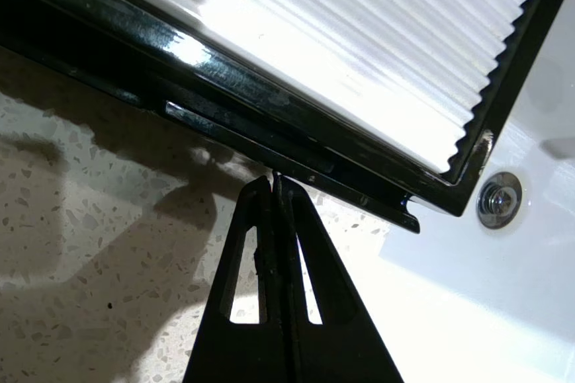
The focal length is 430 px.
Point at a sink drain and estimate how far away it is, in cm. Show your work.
Location: (499, 199)
Edges: (489, 227), (509, 173)
Size in pixels = sqrt((509 - 489)^2 + (227 - 173)^2) = 58 px
Real size ≈ 5.7 cm
Depth = focal length * real size / size in pixels = 430 * 5.7 / 58 = 42.3 cm
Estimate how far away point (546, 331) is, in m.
0.469
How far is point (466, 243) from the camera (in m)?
0.420
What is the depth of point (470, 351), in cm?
43.8
